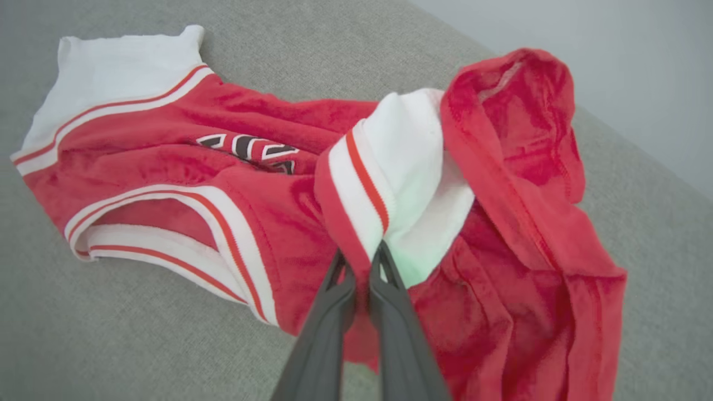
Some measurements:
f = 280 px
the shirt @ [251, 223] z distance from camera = 15 centimetres
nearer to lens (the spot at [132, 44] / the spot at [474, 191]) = the spot at [474, 191]
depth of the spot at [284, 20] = 27 centimetres
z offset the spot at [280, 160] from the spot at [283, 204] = 3 centimetres
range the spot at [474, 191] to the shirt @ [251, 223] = 12 centimetres
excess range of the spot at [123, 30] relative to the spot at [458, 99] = 14 centimetres
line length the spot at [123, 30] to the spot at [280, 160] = 27 centimetres
